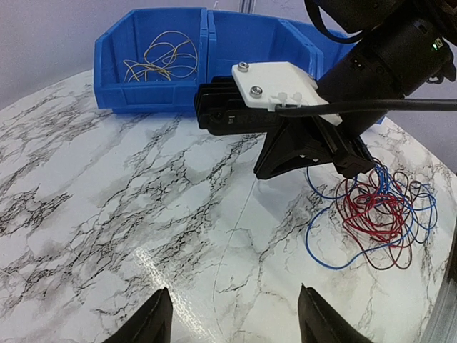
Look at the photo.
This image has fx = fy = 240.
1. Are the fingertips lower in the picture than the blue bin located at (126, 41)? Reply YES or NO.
YES
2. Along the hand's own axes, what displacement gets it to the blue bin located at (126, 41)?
Left by 18.6 cm, then up by 15.6 cm, then forward by 34.5 cm
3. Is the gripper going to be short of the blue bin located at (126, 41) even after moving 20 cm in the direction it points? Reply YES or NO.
YES
